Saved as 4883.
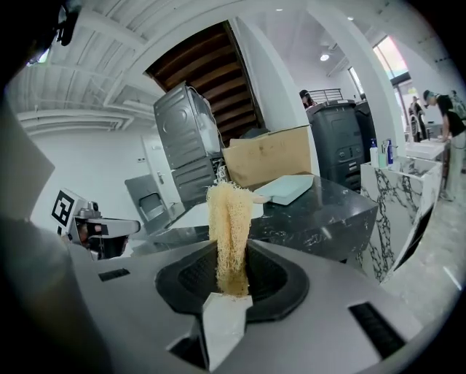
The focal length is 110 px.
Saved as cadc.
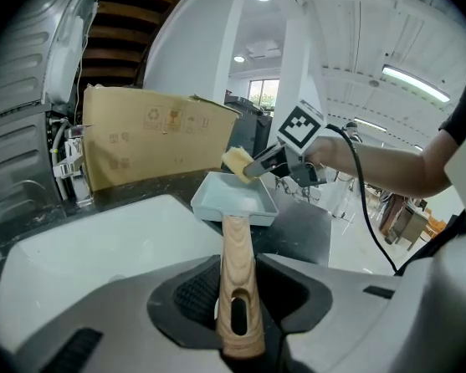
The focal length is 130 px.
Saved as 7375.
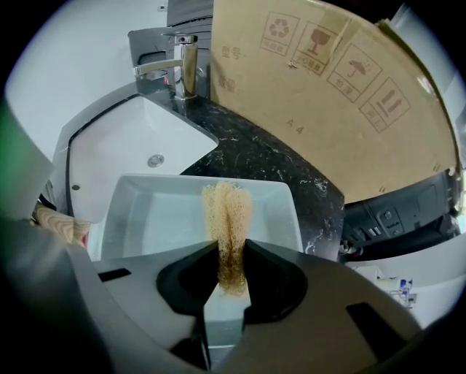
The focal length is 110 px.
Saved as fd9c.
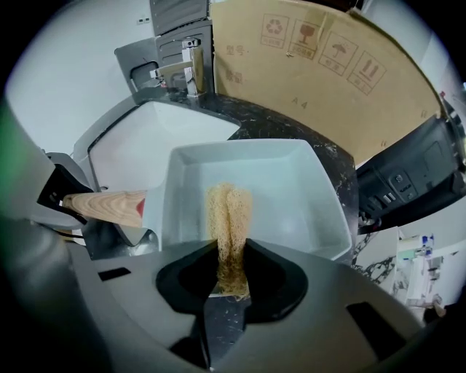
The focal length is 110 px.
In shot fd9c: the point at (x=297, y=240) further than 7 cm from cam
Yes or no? Yes.
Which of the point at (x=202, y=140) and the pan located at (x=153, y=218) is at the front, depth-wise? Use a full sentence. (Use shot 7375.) For the point at (x=202, y=140) versus the pan located at (x=153, y=218), closer to the camera is the pan located at (x=153, y=218).
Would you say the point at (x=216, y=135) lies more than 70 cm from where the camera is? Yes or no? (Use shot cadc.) No.
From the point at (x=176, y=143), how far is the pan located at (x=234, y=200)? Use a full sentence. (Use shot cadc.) Measured in 3D, the distance from the point at (x=176, y=143) to the pan located at (x=234, y=200) is 28.2 cm.
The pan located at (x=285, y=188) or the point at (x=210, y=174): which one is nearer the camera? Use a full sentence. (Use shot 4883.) Looking at the pan located at (x=285, y=188) and the point at (x=210, y=174), what sits nearer the lens is the pan located at (x=285, y=188).
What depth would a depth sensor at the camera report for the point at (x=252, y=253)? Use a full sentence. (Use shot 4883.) The depth of the point at (x=252, y=253) is 8.7 cm.
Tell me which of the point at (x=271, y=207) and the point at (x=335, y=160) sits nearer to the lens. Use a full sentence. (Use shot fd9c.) Of the point at (x=271, y=207) and the point at (x=335, y=160), the lower depth value goes to the point at (x=271, y=207).
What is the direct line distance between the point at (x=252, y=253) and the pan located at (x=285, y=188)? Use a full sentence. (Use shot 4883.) The direct distance between the point at (x=252, y=253) and the pan located at (x=285, y=188) works out to 32.6 cm.
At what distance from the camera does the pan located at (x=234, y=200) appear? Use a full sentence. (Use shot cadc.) In camera coordinates, the pan located at (x=234, y=200) has a depth of 31.4 cm.
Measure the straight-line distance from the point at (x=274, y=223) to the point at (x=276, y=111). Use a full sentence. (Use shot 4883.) The point at (x=276, y=111) lies at a distance from the point at (x=274, y=223) of about 138.7 cm.
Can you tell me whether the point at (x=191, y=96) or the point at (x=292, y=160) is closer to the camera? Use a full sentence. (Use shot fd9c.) Of the point at (x=191, y=96) and the point at (x=292, y=160), the shallower in depth is the point at (x=292, y=160).
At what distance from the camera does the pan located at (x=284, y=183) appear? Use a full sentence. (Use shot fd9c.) Along the camera's viewing axis, the pan located at (x=284, y=183) is 15.4 cm out.
